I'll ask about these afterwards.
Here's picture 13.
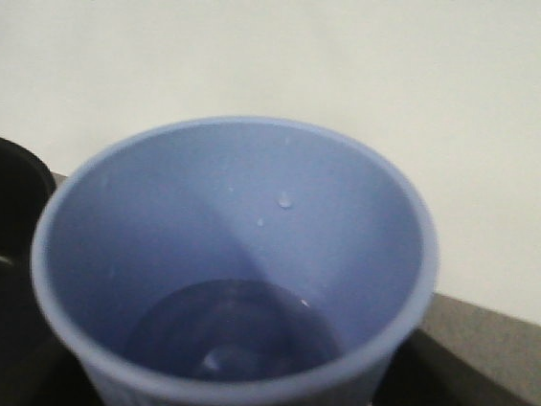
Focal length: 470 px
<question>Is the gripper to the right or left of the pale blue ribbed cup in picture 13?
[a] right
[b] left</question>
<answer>a</answer>
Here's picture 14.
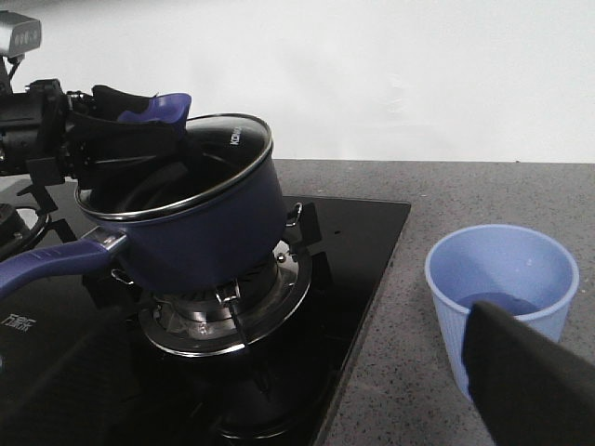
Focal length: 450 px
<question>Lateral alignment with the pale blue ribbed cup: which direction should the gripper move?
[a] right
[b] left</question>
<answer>a</answer>
